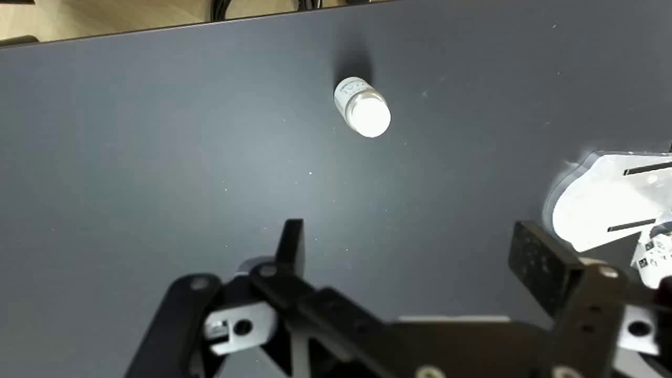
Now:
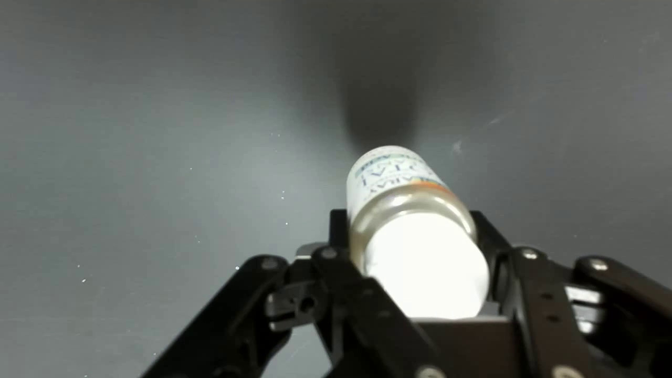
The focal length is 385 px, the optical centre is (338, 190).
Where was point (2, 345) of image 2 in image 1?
[181, 232]
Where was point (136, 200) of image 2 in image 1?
[256, 140]
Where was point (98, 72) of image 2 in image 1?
[236, 72]
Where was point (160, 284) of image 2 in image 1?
[269, 186]
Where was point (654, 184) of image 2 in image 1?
[527, 103]
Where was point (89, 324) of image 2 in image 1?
[229, 214]
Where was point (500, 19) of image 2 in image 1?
[442, 25]
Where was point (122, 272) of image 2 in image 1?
[248, 182]
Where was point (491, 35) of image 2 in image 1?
[438, 34]
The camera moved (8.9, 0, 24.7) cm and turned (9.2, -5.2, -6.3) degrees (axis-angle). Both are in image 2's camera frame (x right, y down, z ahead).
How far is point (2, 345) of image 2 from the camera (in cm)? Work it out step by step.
Same point in image 1: (181, 232)
Lens distortion: small
Corrected for the turn = (181, 232) rotated by (-9.2, 5.2, 6.3) degrees = (210, 278)
Disparity in x = 210 - 2 = 208 px
Pixels from centre = 210 - 338 = -128 px
Depth = (focal length · move right - pixels from centre · move ahead) / disparity = (385 · 8.9 - (-128) · 24.7) / 208 = (3426.5 - (-3161.6)) / 208 = 6588.1 / 208 = 31.7 cm
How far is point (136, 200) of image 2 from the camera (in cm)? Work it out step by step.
Same point in image 1: (256, 140)
Lens distortion: small
Corrected for the turn = (256, 140) rotated by (-9.2, 5.2, 6.3) degrees = (295, 196)
Disparity in x = 295 - 136 = 159 px
Pixels from centre = 295 - 338 = -43 px
Depth = (focal length · move right - pixels from centre · move ahead) / disparity = (385 · 8.9 - (-43) · 24.7) / 159 = (3426.5 - (-1062.1)) / 159 = 4488.6 / 159 = 28.2 cm
